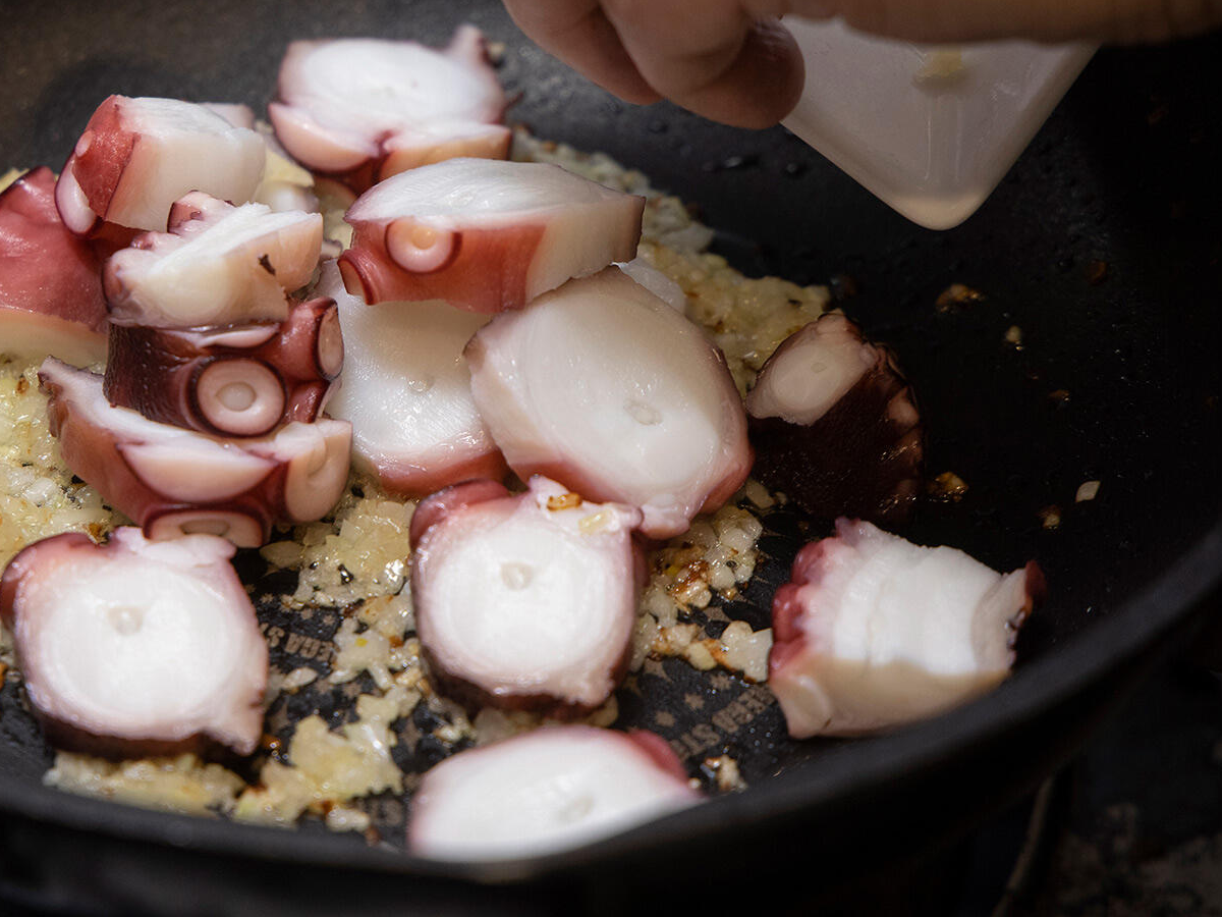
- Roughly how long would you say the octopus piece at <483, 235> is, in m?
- Approximately 0.039m.
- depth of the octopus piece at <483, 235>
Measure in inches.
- Approximately 10.2in.
